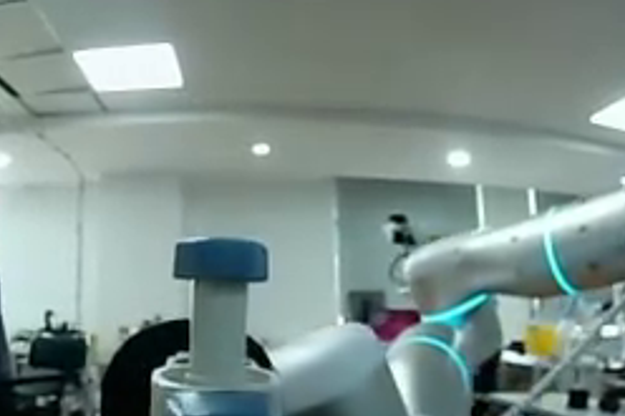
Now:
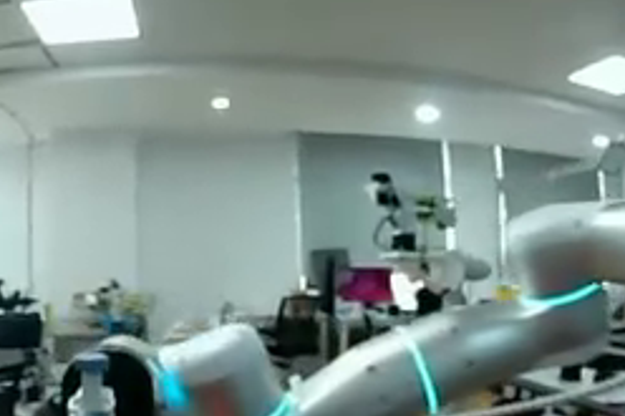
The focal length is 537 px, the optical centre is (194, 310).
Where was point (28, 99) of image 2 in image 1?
[80, 141]
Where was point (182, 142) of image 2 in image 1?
[226, 186]
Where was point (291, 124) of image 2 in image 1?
[329, 170]
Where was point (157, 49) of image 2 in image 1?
[200, 98]
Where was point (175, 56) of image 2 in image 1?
[216, 104]
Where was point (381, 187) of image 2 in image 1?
[397, 227]
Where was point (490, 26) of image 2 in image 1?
[509, 72]
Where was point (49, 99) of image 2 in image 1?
[99, 142]
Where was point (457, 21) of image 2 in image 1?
[478, 68]
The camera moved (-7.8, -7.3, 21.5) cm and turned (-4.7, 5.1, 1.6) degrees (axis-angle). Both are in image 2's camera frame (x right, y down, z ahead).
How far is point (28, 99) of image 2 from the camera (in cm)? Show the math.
Same point in image 1: (80, 141)
Lens distortion: too large to triangulate
Depth ≈ 375.0 cm
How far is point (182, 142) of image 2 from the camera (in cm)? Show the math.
Same point in image 1: (226, 186)
Lens distortion: too large to triangulate
Depth ≈ 492.3 cm
